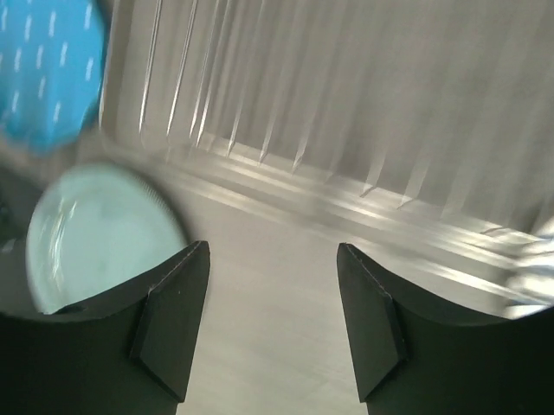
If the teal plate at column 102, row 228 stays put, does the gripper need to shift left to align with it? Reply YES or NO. YES
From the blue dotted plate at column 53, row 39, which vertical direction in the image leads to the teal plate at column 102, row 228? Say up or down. Down
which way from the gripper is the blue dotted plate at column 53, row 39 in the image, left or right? Left
